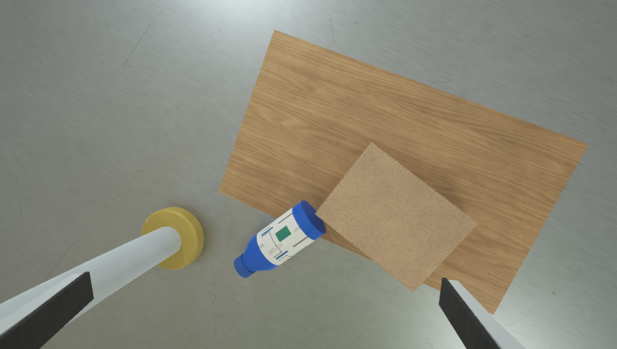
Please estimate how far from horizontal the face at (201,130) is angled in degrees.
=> Around 0°
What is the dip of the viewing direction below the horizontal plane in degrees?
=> Around 78°
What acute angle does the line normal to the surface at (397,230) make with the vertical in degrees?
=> Around 0°
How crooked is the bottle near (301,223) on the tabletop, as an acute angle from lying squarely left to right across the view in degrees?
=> Around 38°
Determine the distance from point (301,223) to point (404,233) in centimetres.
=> Around 12 cm
